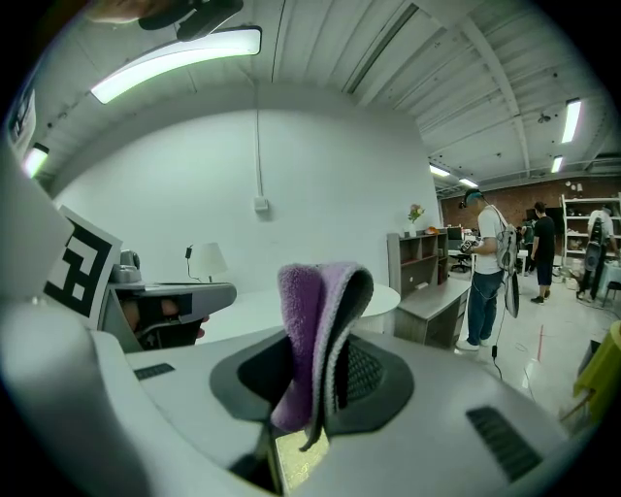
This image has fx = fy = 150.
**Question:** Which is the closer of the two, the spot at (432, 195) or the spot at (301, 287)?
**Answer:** The spot at (301, 287) is nearer the lens.

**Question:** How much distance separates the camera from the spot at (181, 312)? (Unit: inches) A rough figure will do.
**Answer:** It's about 4 inches away.

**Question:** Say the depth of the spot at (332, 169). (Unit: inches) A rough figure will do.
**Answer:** Approximately 41 inches.

